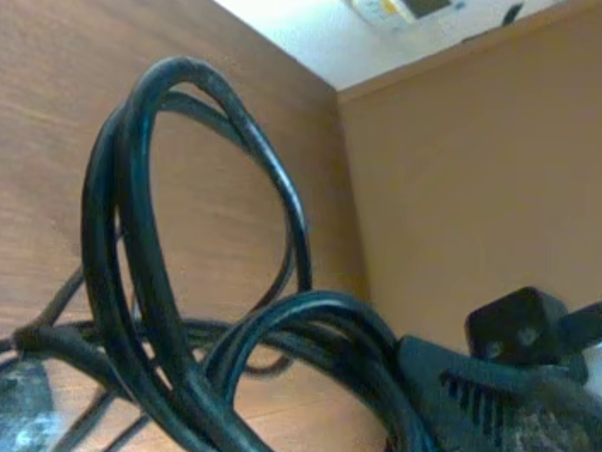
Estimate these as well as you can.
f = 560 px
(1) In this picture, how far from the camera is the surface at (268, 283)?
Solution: 650mm
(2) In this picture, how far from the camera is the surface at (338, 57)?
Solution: 873mm
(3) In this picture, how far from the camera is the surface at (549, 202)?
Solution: 789mm
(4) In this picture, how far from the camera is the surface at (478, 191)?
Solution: 841mm
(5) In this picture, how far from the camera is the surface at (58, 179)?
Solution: 430mm
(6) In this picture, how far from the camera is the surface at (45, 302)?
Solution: 398mm
